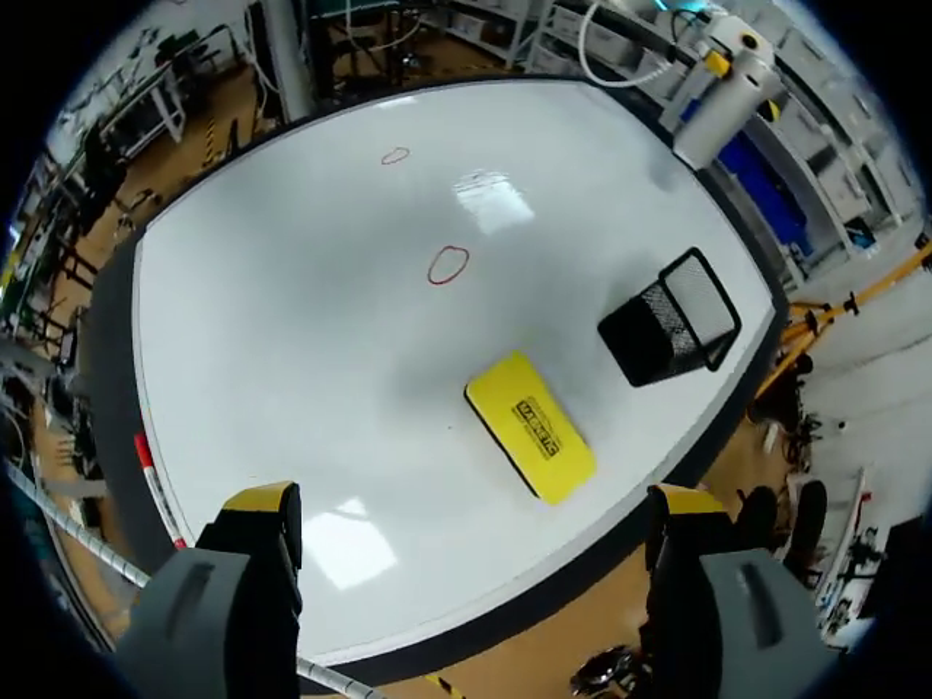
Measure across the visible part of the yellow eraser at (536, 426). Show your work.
True size ≈ 5.1 cm
Edge pixels: (503, 449), (561, 409)
Size in the image = √((561 - 503)² + (449 - 409)²) = 70 px
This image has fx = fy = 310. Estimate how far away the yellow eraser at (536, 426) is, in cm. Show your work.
Distance = focal length × true size / size in the image = 310 × 5.1 / 70 = 22.6 cm
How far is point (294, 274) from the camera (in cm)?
23.7
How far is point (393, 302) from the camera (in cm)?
24.4
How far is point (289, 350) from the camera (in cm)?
22.0
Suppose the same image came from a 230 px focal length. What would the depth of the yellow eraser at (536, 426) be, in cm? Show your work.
Distance = focal length × true size / size in the image = 230 × 5.1 / 70 = 16.8 cm
